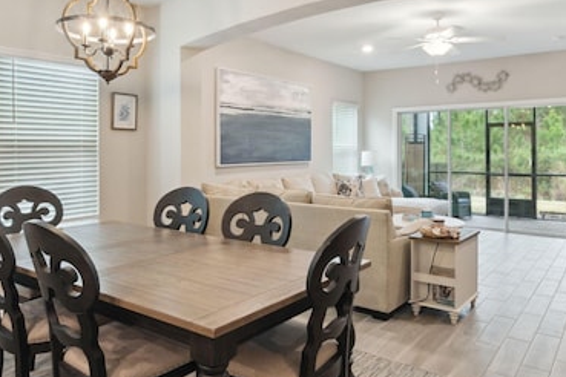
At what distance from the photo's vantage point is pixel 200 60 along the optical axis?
15.0 ft

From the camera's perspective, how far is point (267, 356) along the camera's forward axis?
1913 millimetres

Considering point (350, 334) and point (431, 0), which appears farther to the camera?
point (431, 0)

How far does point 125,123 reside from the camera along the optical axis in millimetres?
4460

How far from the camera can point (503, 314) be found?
3.78 m

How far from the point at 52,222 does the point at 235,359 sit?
2108mm

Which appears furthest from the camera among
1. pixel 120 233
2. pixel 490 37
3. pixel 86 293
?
pixel 490 37

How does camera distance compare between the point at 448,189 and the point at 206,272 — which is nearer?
the point at 206,272

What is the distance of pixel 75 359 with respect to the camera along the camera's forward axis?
188cm

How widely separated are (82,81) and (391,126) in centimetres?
575

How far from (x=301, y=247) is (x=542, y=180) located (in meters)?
4.98

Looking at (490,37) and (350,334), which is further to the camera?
(490,37)

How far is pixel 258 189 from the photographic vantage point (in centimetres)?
498

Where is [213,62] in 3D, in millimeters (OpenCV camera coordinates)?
(-834, -1540, 5329)

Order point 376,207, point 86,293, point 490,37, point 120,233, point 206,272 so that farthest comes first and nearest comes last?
point 490,37 > point 376,207 > point 120,233 > point 206,272 > point 86,293

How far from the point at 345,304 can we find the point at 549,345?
2.09m

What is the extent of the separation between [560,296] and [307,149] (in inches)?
149

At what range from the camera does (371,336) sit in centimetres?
340

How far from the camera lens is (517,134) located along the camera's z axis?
7.10 meters

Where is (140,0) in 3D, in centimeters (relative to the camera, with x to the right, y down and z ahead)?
(-142, -187, 430)

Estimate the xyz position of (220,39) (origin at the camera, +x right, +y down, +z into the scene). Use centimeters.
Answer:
(-60, -142, 416)

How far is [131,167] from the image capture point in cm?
459

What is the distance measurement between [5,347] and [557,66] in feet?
24.4
